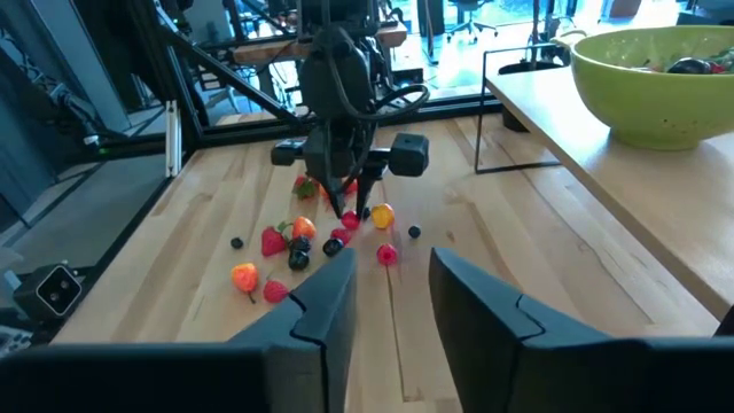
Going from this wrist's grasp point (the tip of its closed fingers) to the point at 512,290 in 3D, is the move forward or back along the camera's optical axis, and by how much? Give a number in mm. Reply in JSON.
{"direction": "back", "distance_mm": 33}

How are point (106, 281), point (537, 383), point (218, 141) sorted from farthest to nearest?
1. point (218, 141)
2. point (106, 281)
3. point (537, 383)

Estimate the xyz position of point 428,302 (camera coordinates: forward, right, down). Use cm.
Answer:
(37.8, 6.4, 9.7)

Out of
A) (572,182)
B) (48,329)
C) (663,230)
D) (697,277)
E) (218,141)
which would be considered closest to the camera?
(697,277)

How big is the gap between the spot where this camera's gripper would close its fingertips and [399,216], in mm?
395

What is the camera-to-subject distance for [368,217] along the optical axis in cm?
51.0

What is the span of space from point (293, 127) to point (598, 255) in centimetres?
58.5

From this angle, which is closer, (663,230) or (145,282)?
(663,230)

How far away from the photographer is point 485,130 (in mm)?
694

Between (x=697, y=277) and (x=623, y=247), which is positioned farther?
(x=623, y=247)

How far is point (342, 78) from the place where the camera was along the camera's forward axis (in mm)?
324

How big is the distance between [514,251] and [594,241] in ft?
0.303

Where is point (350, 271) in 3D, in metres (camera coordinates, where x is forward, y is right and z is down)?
(0.089, -0.003, 0.015)

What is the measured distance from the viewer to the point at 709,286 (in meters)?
0.186

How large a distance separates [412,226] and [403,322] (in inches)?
5.46

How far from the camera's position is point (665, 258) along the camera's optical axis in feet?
0.698

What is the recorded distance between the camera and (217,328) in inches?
14.93

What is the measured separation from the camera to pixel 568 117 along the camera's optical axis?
35.6 cm

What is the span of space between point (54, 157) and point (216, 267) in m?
3.017

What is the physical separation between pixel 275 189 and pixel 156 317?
25.9 cm

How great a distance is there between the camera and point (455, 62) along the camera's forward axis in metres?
3.416

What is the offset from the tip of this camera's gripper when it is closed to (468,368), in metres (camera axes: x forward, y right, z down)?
(-0.031, 0.011, 0.016)

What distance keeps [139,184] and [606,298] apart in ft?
2.559

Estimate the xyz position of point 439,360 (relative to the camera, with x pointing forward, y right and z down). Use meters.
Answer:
(0.323, 0.065, 0.134)

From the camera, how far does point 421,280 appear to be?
403mm

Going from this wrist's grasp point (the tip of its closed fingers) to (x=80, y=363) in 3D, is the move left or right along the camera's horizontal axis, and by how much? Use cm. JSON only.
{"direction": "left", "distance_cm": 3.7}

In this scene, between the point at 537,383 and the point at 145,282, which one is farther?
the point at 145,282
